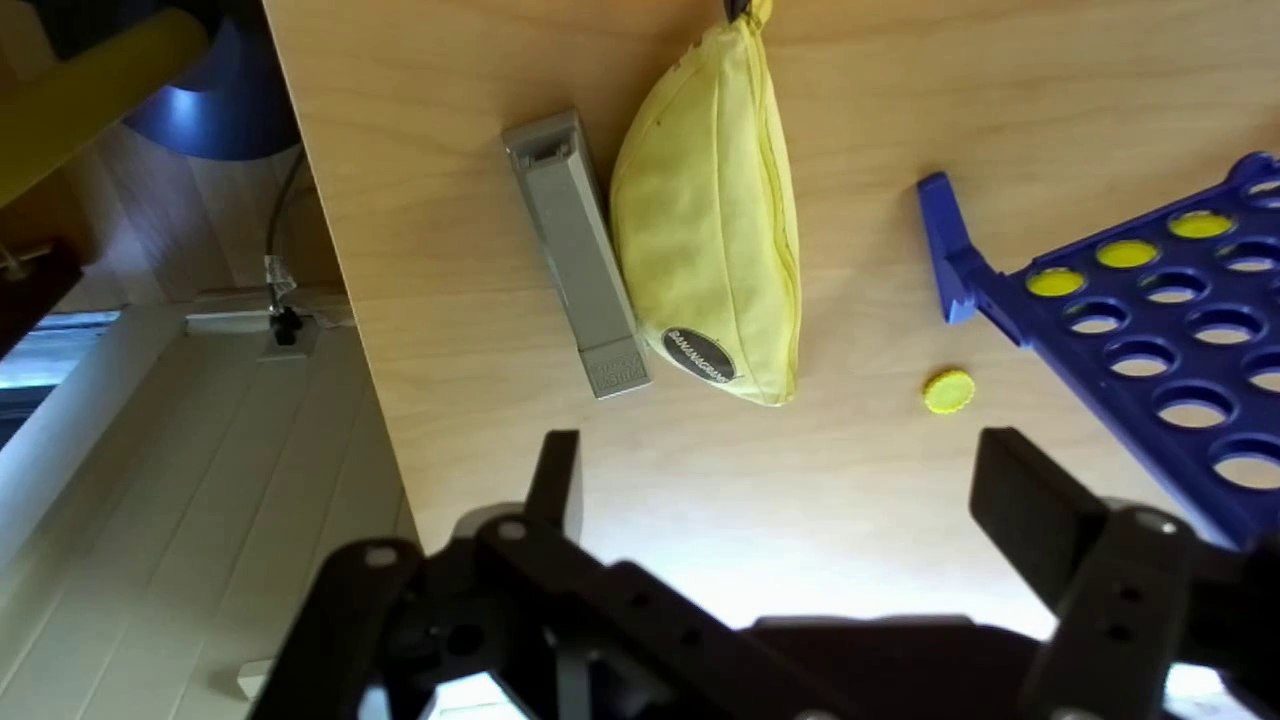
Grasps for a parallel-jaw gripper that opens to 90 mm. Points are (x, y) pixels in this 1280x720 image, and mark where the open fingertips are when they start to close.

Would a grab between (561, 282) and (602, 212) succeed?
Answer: No

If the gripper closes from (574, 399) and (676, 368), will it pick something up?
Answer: No

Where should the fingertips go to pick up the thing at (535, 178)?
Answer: [[533, 268], [633, 238]]

